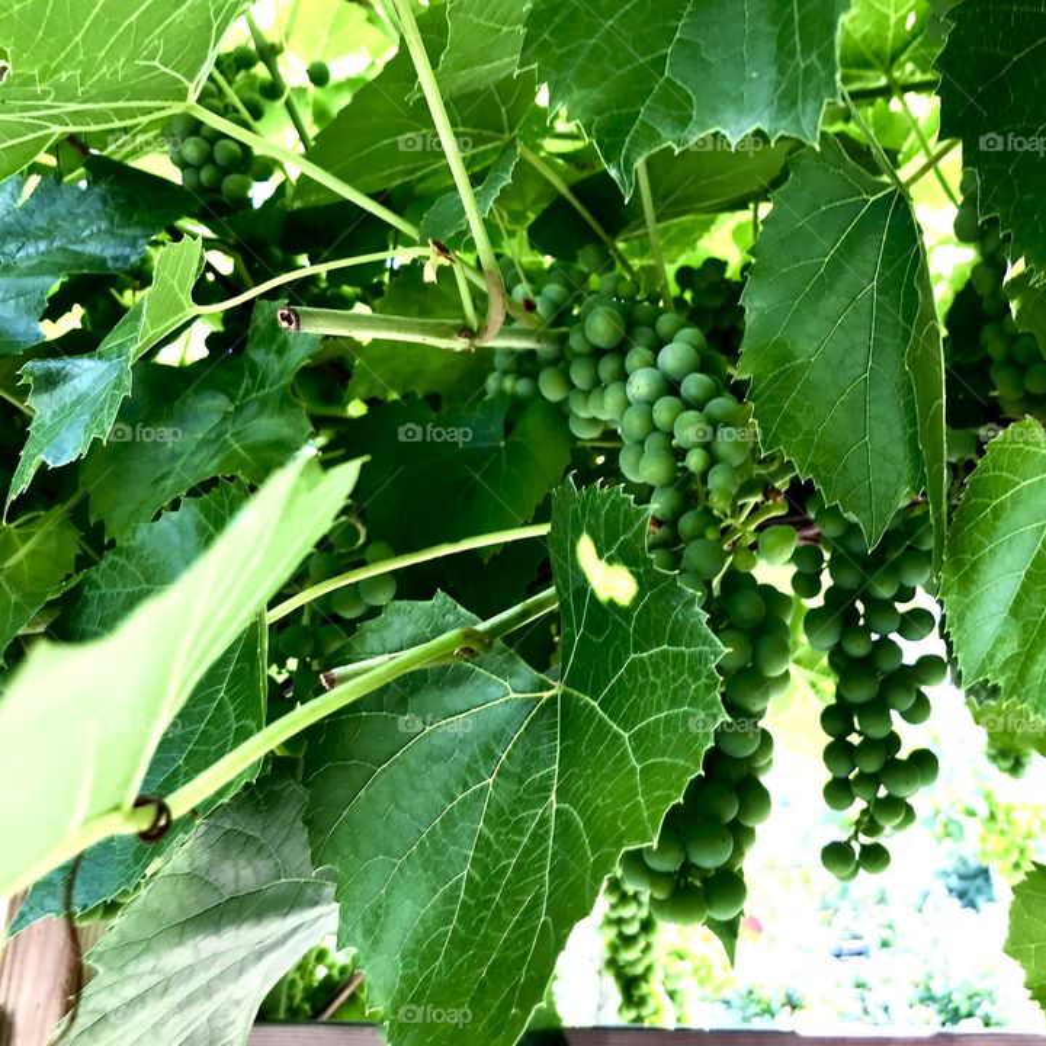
How far away from the viewer does the small grape bunch at column 869, row 676 sit?
Answer: Approx. 54 cm
distance camera the leaf petiole at column 403, row 564
Answer: Approx. 56 cm
Let me know the length of the leaf petiole at column 403, row 564.
Answer: Approx. 9 cm
Measure longest side of the hanging grape cluster at column 689, row 532.
Answer: Approx. 20 cm
Okay, and how long is the small grape bunch at column 869, row 676?
Answer: Approx. 11 cm
